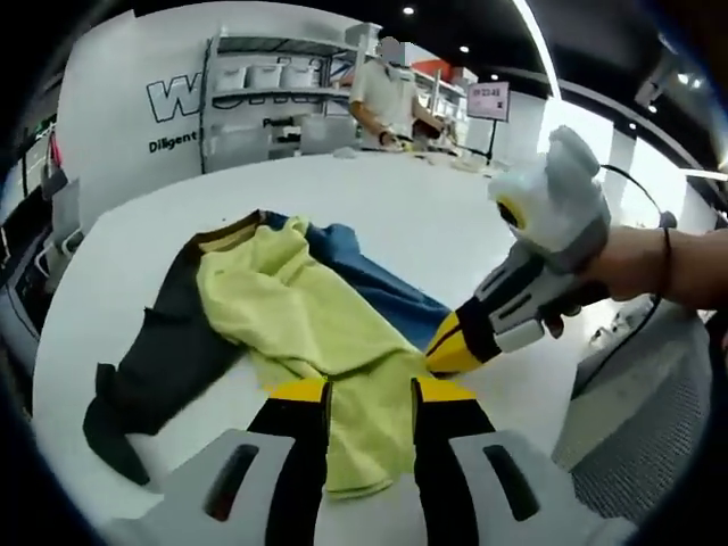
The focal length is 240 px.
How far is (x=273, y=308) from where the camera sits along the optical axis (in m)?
0.205

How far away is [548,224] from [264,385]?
0.224 meters

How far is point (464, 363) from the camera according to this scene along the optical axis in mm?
156

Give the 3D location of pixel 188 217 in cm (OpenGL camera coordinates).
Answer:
(-40.3, 12.1, -41.6)

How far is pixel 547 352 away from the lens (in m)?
0.213

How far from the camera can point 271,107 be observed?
2095mm

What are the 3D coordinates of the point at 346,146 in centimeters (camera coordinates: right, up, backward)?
(-24.2, 131.0, -225.9)

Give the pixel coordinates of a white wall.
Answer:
(125,84)

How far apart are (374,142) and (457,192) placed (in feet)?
2.996

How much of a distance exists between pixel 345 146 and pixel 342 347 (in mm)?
2474

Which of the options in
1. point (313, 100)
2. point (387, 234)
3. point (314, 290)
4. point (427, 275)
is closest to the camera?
point (314, 290)

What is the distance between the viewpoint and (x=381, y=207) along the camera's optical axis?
50.8 centimetres

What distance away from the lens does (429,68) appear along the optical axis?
9.422 ft

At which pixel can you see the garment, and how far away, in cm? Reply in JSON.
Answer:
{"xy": [302, 313], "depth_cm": 20.9}

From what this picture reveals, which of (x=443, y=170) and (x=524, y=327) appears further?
(x=443, y=170)

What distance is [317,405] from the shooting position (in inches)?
3.17

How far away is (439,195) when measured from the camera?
65.2 cm

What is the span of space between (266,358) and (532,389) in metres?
0.246

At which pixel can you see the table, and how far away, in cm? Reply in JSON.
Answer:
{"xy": [422, 223], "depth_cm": 46.1}

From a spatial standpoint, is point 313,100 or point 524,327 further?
point 313,100
